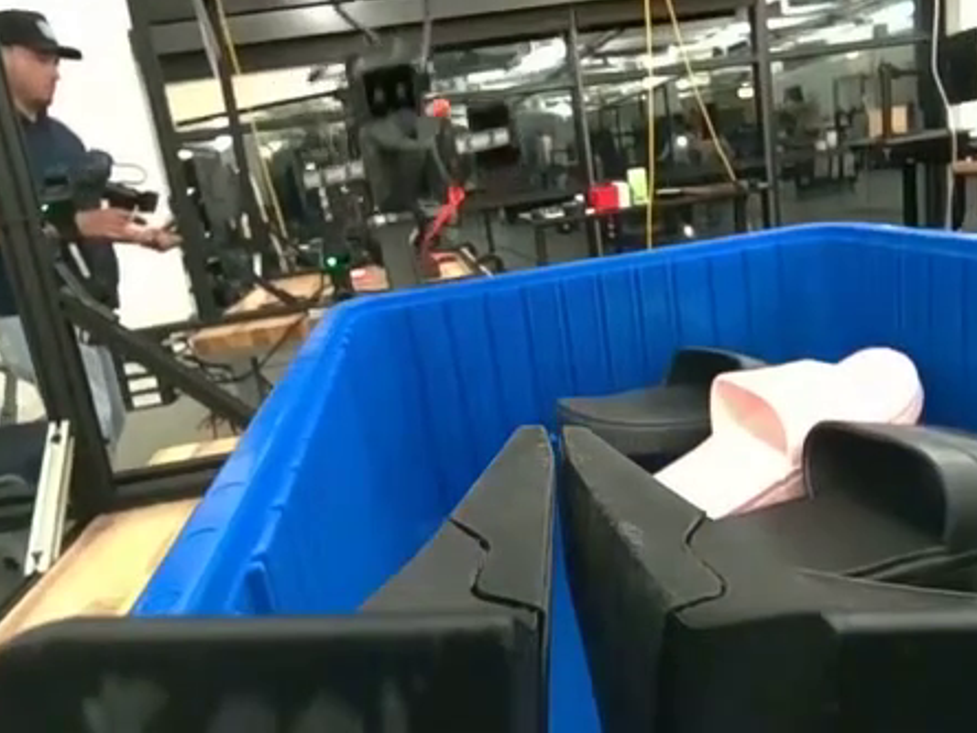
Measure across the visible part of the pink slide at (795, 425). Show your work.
True size ≈ 16.4 cm
Endpoints: (680, 457), (922, 391)
Apparent size = √((922 − 680)² + (457 − 391)²) = 251 px
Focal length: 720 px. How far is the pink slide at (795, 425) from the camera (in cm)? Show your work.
Depth = focal length × true size ÷ apparent size = 720 × 16.4 ÷ 251 = 47.0 cm
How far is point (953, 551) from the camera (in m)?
0.31
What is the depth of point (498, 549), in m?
0.07
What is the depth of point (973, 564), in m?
0.31
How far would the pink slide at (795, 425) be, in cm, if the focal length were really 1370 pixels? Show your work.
Depth = focal length × true size ÷ apparent size = 1370 × 16.4 ÷ 251 = 89.5 cm
